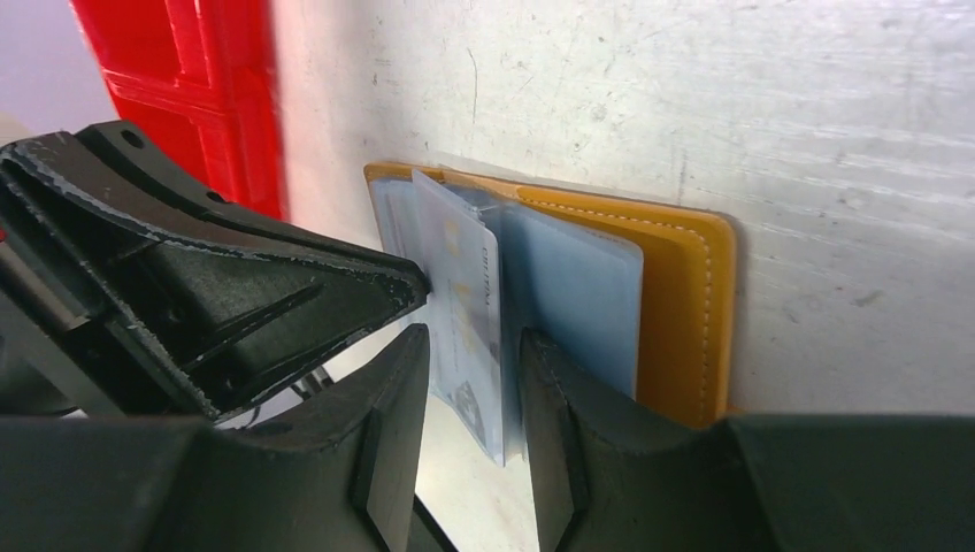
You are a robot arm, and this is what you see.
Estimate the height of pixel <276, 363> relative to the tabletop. 7 cm
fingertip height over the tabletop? 2 cm
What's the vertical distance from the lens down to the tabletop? 8 cm
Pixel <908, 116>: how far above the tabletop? 0 cm
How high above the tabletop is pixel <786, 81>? 0 cm
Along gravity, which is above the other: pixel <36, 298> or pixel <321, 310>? pixel <36, 298>
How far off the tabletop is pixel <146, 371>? 10 cm
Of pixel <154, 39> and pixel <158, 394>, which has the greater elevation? pixel <158, 394>
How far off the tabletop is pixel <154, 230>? 9 cm
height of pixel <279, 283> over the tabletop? 6 cm
